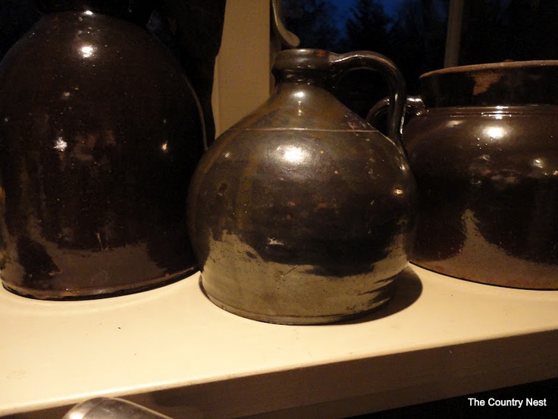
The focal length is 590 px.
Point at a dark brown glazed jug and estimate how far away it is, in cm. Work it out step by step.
Position in the image: (305, 200)
Endpoints: (271, 320), (346, 54)
Apparent span = √((346 − 271)² + (320 − 54)²) = 276 px
Physical span ≈ 19.5 cm
Distance = focal length × physical span ÷ apparent span = 590 × 19.5 ÷ 276 = 41.7 cm
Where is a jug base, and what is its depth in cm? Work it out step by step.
Position in the image: (311, 316)
Endpoints: (209, 300), (390, 300)
Apparent span = 390 − 209 = 181 px
Physical span ≈ 13.2 cm
Distance = focal length × physical span ÷ apparent span = 590 × 13.2 ÷ 181 = 43.0 cm
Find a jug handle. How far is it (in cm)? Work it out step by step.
Position in the image: (390, 79)
Endpoints: (356, 51), (405, 154)
Apparent span = √((405 − 356)² + (154 − 51)²) = 114 px
Physical span ≈ 9.1 cm
Distance = focal length × physical span ÷ apparent span = 590 × 9.1 ÷ 114 = 47.1 cm
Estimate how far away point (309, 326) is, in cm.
42.4
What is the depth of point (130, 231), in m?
0.465
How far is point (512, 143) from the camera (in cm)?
46.4
